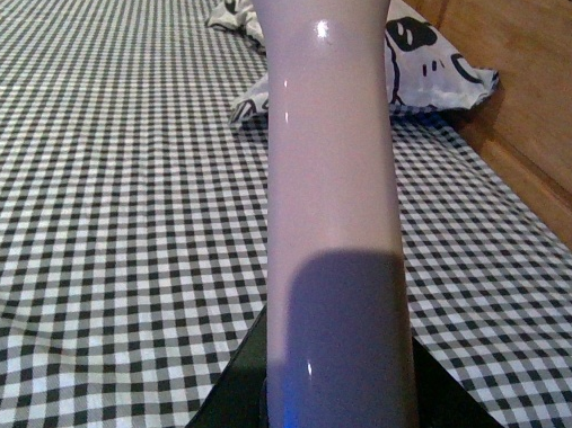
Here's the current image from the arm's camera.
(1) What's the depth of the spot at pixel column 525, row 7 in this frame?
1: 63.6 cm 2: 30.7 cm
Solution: 1
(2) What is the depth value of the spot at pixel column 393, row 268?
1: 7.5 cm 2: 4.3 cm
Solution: 1
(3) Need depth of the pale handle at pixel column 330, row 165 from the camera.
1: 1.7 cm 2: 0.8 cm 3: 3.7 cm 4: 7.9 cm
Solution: 4
